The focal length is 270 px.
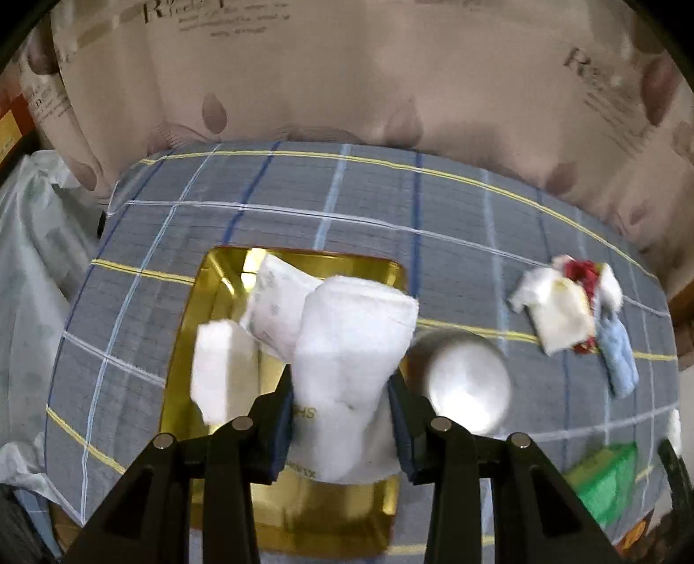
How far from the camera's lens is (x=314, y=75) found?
27.1 cm

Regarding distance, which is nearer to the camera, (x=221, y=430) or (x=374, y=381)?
(x=221, y=430)

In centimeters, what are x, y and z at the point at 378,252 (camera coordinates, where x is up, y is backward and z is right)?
(3.1, -28.2, 3.3)

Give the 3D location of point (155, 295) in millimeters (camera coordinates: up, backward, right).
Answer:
(-12, -243, -209)

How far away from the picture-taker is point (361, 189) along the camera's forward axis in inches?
12.77

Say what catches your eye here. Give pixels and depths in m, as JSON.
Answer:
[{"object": "gold-lined box", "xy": [221, 280], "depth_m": 0.241}, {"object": "white folded towel", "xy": [350, 361], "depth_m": 0.093}, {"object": "patterned white packet", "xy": [274, 307], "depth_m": 0.203}, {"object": "white foam-like block", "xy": [221, 370], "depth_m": 0.151}, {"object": "plaid blue-grey sheet", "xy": [301, 206], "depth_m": 0.306}, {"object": "upturned steel bowl", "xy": [467, 387], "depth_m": 0.182}]

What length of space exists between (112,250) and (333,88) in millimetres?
364

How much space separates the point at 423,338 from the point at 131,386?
294mm

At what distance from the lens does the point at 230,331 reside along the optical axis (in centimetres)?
16.2

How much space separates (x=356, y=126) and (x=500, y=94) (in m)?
0.208

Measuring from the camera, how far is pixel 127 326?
22.2 cm

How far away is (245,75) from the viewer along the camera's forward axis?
0.268 metres

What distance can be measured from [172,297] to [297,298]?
150 millimetres

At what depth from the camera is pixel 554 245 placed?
31.8cm

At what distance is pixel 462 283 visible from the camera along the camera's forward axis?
27.3 cm

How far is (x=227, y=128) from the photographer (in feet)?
1.154

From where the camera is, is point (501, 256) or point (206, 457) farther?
point (501, 256)

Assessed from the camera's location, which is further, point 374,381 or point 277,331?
point 277,331
